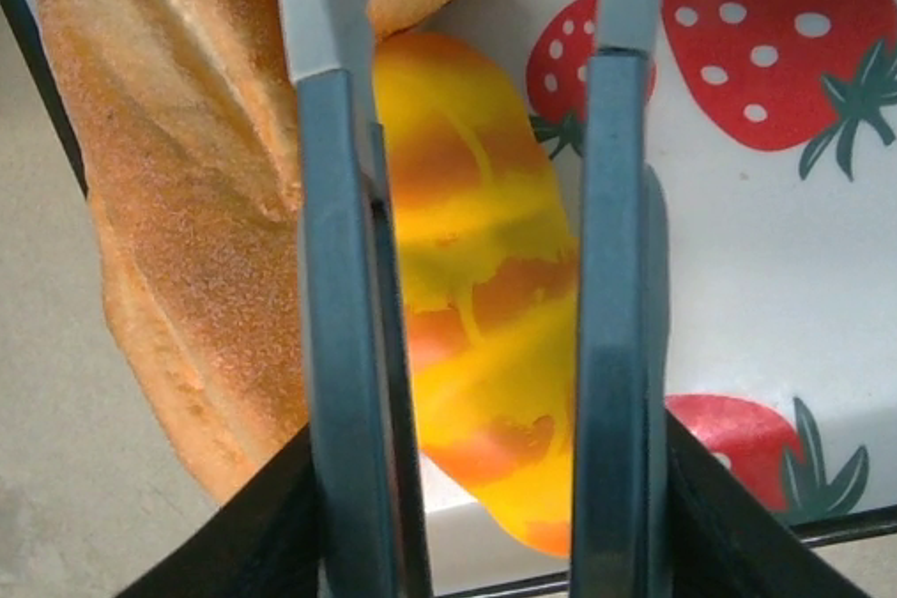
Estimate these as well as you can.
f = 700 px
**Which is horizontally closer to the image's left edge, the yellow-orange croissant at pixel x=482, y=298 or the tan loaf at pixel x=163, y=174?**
The tan loaf.

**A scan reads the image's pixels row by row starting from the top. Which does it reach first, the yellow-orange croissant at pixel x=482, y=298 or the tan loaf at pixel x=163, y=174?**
The tan loaf.

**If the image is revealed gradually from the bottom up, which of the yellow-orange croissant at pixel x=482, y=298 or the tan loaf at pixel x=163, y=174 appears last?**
The tan loaf.

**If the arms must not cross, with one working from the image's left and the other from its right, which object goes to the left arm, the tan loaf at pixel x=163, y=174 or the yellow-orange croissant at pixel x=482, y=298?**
The tan loaf.

